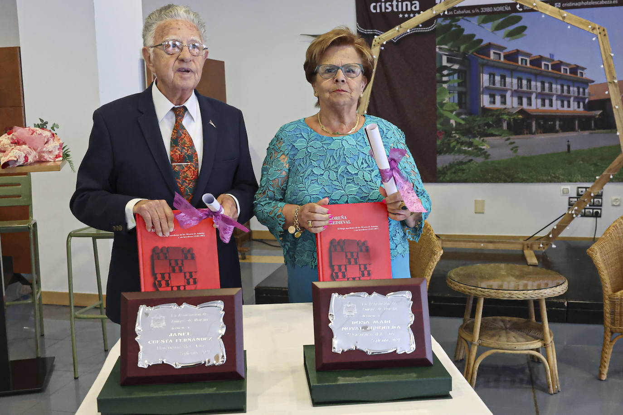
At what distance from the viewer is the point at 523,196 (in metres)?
6.26

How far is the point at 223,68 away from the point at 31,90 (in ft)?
9.36

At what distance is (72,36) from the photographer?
4199mm

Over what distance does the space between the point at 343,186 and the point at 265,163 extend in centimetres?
28

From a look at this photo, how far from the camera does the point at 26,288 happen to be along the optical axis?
16.6 feet

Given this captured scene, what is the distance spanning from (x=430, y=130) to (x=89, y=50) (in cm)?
387

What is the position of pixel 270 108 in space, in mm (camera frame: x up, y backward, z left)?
(1279, -6910, 538)

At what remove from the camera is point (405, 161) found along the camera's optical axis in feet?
5.34

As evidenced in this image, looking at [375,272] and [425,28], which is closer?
[375,272]

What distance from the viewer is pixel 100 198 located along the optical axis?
1515mm

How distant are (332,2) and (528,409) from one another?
5294 mm

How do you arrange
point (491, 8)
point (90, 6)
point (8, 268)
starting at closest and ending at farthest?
point (90, 6) → point (8, 268) → point (491, 8)

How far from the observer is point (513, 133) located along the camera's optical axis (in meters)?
6.23

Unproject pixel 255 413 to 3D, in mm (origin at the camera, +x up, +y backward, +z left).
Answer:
(-408, -1052, 111)

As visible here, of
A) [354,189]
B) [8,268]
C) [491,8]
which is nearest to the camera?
[354,189]

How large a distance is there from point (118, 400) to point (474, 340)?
225 cm

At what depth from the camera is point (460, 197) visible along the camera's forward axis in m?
6.44

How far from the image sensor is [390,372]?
111 centimetres

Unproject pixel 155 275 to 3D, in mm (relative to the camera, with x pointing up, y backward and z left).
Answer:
(-158, -1243, 365)

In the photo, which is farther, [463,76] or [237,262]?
[463,76]

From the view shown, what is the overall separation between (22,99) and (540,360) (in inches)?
187

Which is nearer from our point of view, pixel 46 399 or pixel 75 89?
pixel 46 399

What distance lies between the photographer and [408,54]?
20.7 ft
